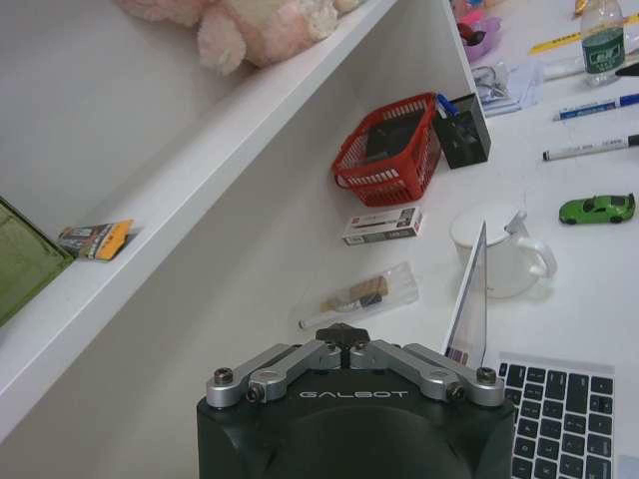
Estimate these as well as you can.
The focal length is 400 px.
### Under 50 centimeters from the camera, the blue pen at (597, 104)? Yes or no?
no

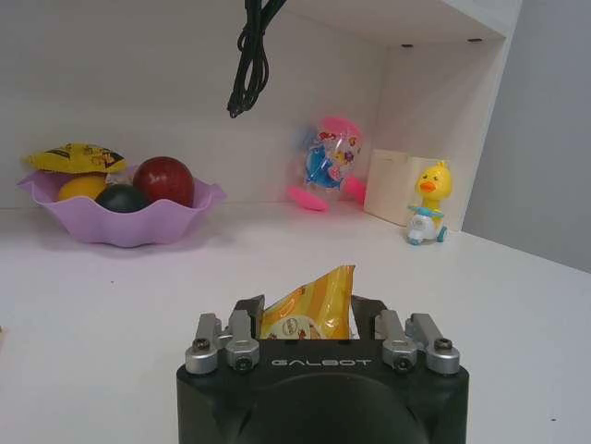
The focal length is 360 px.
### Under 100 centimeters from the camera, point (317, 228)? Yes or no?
yes

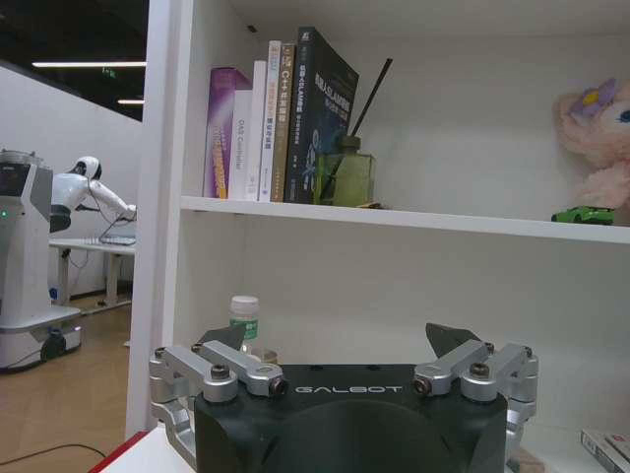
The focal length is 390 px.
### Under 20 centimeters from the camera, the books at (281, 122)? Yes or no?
no

